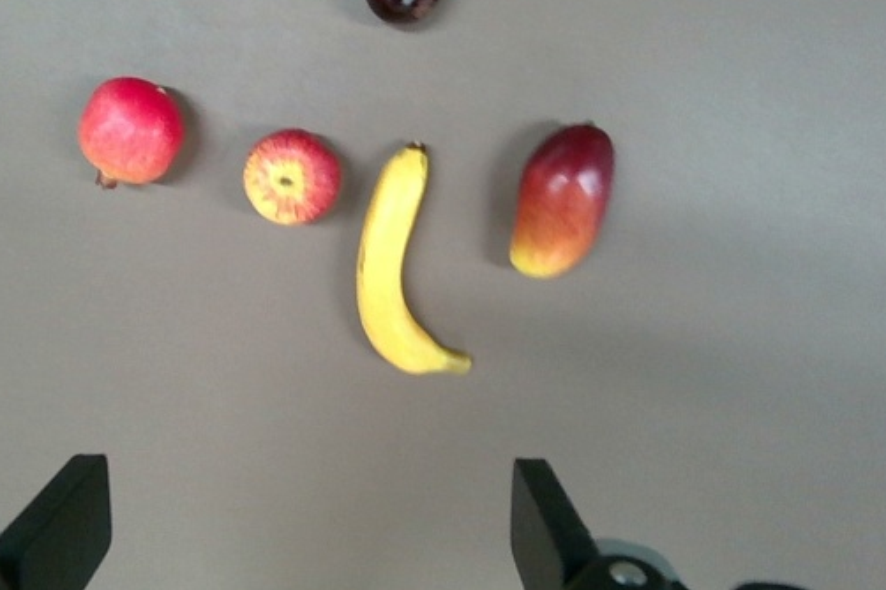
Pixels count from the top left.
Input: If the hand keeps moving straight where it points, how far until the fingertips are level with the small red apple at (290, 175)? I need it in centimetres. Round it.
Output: 34 centimetres
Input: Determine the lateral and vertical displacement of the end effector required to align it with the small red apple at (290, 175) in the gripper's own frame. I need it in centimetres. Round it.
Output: 4 centimetres left; 8 centimetres up
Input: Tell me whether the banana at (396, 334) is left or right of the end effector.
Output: right
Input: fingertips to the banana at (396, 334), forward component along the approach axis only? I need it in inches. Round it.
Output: 15 inches
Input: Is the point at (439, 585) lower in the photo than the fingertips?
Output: yes
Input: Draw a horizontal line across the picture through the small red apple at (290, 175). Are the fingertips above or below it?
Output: below
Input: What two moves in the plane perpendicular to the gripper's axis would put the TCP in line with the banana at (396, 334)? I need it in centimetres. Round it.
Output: 4 centimetres right; 5 centimetres down
